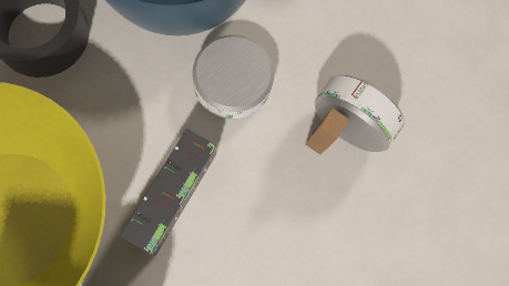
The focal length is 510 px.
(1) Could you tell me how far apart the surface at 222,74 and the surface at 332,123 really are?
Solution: 12 centimetres
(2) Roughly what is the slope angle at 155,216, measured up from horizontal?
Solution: 0°
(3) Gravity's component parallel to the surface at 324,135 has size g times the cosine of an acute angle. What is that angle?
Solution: 1°
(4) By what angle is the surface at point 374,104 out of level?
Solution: 6°
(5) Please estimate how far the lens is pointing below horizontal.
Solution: 76°
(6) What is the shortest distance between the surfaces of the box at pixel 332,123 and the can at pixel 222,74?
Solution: 6 centimetres
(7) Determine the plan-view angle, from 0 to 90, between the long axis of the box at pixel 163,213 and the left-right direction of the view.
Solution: 61°
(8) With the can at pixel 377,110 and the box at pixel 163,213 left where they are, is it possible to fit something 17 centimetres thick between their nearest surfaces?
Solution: no
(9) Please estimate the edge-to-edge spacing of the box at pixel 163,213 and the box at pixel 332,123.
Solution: 9 centimetres
